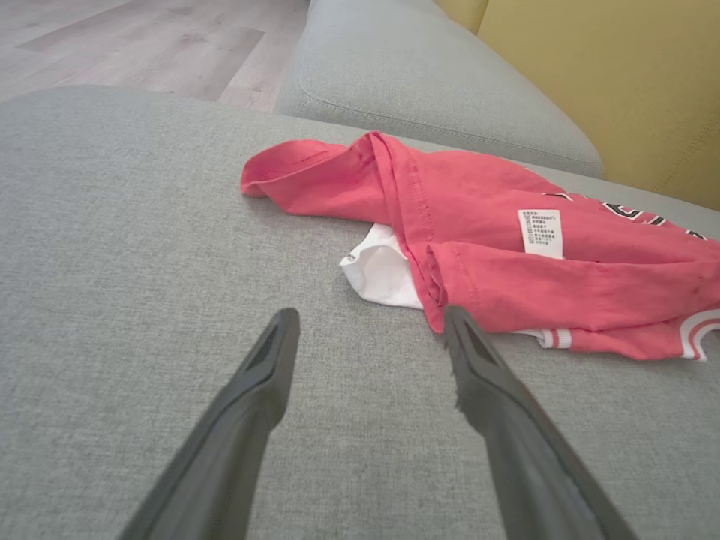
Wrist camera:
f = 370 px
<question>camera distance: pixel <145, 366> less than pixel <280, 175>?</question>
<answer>Yes.</answer>
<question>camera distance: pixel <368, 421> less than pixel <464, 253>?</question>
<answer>Yes.</answer>
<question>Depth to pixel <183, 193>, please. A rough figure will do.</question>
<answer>It's 226 mm away.</answer>
